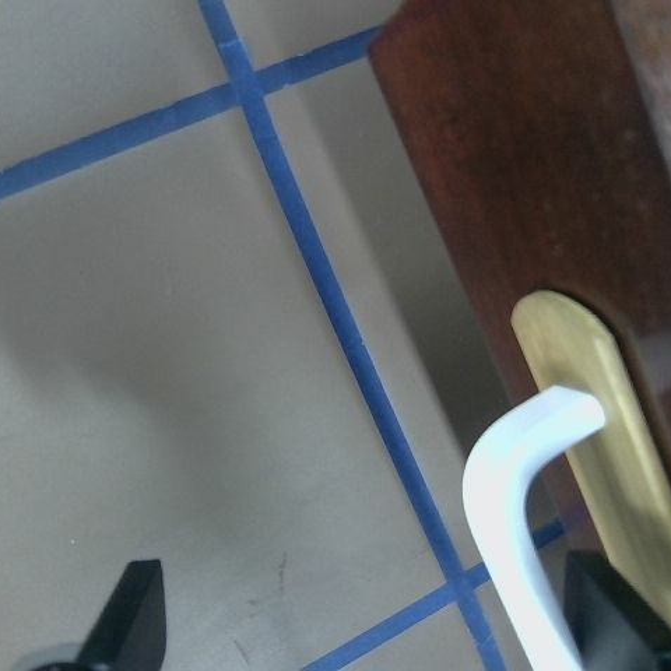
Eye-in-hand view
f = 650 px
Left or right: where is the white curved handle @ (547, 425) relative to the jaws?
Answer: Relative to the gripper, the white curved handle @ (547, 425) is on the right.
